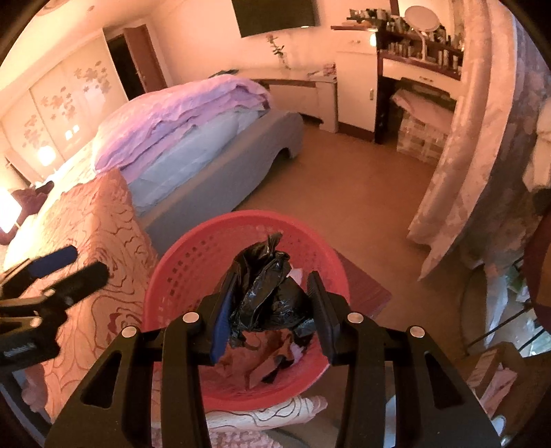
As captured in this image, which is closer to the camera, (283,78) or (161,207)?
(161,207)

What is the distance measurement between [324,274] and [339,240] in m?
0.679

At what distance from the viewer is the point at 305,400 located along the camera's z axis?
0.221 metres

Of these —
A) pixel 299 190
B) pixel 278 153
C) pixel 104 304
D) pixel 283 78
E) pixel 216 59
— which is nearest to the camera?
pixel 104 304

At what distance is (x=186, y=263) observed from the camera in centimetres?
24.0

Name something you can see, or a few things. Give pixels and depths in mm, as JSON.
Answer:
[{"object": "red perforated basket", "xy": [192, 262], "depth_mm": 247}, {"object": "crumpled black plastic bag", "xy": [266, 293], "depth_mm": 96}]

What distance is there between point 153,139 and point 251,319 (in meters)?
0.856

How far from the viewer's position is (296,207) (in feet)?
3.246

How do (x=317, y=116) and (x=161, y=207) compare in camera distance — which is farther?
(x=317, y=116)

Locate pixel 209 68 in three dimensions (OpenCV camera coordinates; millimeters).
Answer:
(-908, -2253, 2300)

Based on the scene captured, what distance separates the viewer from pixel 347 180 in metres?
1.054

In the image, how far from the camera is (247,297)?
94mm

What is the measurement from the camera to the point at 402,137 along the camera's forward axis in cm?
106.0

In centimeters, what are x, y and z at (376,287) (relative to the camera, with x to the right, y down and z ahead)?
(18.5, 10.9, 33.7)

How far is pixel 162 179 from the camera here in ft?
2.525

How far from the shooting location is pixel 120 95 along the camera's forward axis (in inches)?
90.85

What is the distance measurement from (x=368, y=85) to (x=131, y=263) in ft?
4.456

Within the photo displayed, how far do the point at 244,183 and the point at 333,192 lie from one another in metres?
0.438
